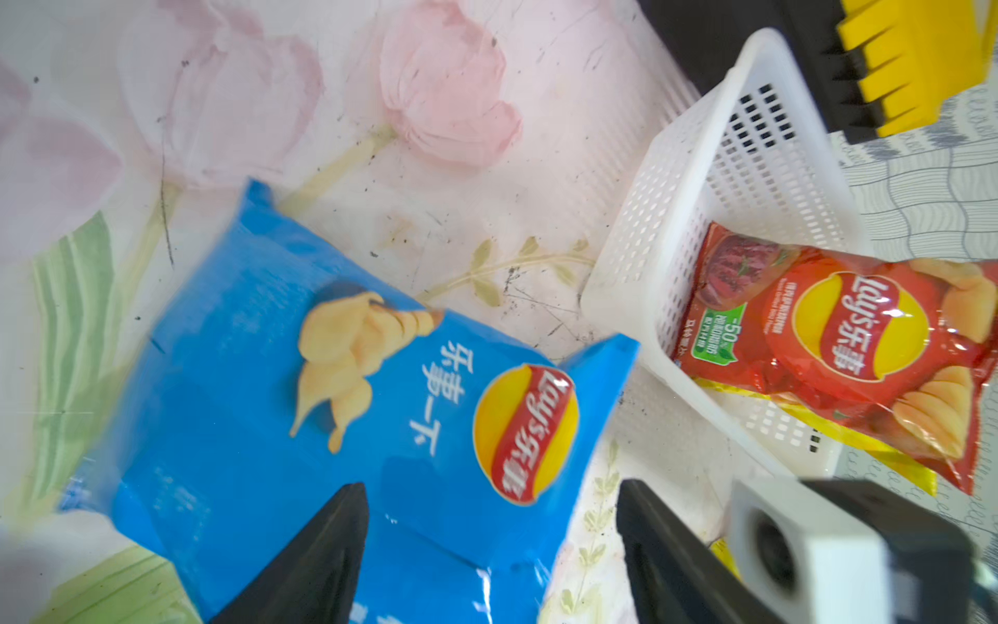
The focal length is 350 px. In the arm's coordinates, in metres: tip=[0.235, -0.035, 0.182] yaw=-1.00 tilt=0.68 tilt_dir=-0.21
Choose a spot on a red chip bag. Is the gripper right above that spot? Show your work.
Red chip bag: pixel (857, 336)
Where the gripper would land: (374, 383)
Gap right in the image ≈ 0.331 m
Gap up in the image ≈ 0.025 m
Image right, in the arm's axes = (cos(yaw), sin(yaw)) = (cos(-1.00), sin(-1.00)) = (0.540, -0.841)
Image up, in the arm's axes = (-sin(yaw), cos(yaw)) = (0.841, 0.540)
Move = gap right · image right + gap up · image up = 0.331 · (0.540, -0.841) + 0.025 · (0.841, 0.540) = (0.200, -0.265) m
Goal = tip + move = (0.235, -0.035) + (0.200, -0.265) = (0.435, -0.300) m
Length of the move = √(0.200² + (-0.265)²) = 0.332 m
Lined up (within 0.02 m)? 0.332 ≥ 0.02, so no
